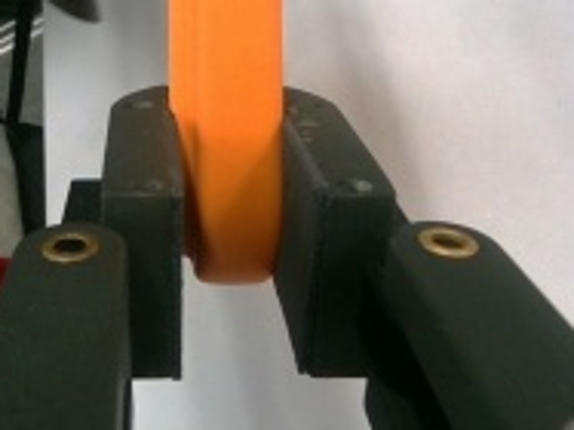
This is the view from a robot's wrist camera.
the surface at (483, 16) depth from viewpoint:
24.4 cm
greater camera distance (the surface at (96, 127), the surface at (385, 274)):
the surface at (96, 127)
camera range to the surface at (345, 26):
26.3 cm
